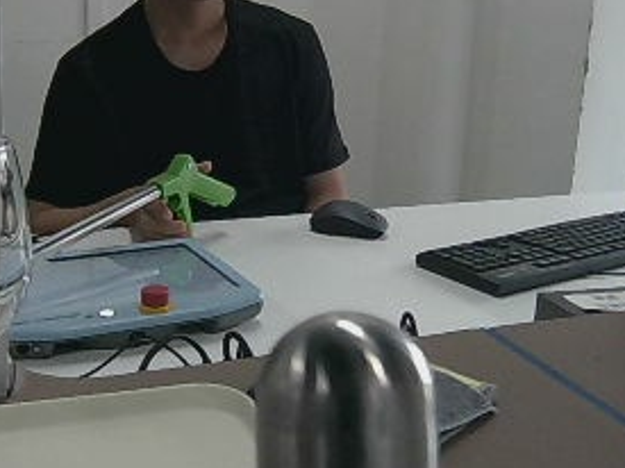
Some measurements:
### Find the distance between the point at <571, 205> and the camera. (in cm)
It's about 165.3 cm away.

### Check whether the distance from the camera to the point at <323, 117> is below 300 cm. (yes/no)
yes

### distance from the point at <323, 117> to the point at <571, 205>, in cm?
Around 41.8 cm, point to point.

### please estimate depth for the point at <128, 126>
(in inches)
I'd estimate 63.2 in.

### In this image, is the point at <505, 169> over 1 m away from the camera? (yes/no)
yes

